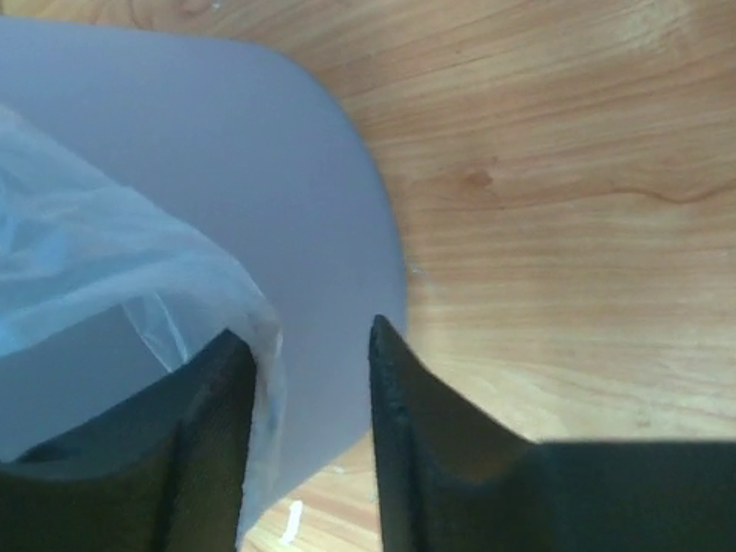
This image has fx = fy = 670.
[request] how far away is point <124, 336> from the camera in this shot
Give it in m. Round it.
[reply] 0.14 m
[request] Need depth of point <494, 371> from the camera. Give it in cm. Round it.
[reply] 22 cm
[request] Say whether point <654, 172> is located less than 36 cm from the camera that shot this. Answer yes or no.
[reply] yes
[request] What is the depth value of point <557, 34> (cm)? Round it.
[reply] 18 cm
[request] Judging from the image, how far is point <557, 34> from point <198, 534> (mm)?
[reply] 158 mm
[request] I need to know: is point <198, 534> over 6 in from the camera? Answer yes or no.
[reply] no
